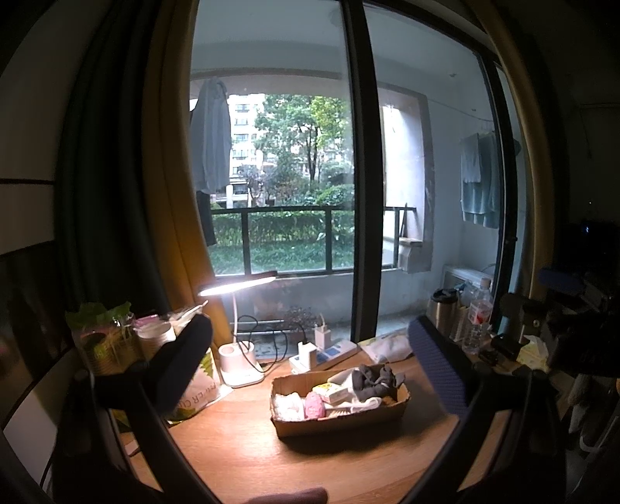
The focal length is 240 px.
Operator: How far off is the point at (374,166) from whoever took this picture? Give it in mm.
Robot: 665
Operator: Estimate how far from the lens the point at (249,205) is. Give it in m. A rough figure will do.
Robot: 0.72
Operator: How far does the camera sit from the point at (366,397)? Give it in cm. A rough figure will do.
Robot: 40
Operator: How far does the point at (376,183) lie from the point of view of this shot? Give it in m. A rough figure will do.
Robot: 0.68
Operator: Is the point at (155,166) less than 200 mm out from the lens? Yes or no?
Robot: no
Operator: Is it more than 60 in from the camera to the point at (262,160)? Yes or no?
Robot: no
